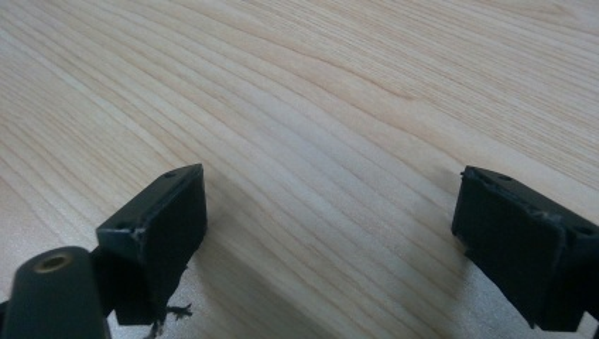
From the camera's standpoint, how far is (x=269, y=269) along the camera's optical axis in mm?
130

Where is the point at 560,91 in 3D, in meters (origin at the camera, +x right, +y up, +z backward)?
(0.137, 0.042, -0.160)

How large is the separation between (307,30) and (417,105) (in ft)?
0.276

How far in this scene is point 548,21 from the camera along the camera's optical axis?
0.597ft

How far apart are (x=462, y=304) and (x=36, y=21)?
11.96 inches

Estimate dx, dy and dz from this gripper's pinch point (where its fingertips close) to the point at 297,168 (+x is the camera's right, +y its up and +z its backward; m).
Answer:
(-0.009, 0.009, -0.036)

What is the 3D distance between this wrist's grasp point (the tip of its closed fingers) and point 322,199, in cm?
3.0

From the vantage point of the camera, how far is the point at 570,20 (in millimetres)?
181

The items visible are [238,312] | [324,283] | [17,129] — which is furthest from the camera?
[17,129]

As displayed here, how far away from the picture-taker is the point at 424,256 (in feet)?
0.422

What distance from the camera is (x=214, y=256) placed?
4.67 inches

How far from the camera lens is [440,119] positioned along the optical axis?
6.18 inches

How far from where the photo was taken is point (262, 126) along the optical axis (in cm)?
16.0

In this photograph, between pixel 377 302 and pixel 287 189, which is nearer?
pixel 377 302

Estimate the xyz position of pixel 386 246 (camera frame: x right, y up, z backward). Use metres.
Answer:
(0.038, -0.033, -0.131)

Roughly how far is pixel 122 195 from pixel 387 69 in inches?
6.14

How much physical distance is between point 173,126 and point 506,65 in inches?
7.37

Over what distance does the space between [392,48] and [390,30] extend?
0.053 feet

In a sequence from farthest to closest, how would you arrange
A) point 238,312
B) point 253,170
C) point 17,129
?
1. point 17,129
2. point 253,170
3. point 238,312

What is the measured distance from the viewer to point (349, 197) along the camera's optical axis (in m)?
0.142

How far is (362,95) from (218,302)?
0.123 m

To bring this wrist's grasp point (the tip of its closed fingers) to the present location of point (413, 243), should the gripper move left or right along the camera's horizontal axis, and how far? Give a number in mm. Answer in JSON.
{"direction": "right", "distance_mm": 40}

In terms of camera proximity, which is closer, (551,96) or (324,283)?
(324,283)

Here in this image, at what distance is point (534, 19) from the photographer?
0.184 meters

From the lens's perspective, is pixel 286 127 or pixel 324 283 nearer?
pixel 324 283

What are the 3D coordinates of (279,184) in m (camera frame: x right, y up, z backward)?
(-0.009, -0.007, -0.146)

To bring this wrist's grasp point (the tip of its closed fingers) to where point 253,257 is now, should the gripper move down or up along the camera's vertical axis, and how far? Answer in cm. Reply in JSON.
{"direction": "down", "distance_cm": 2.9}
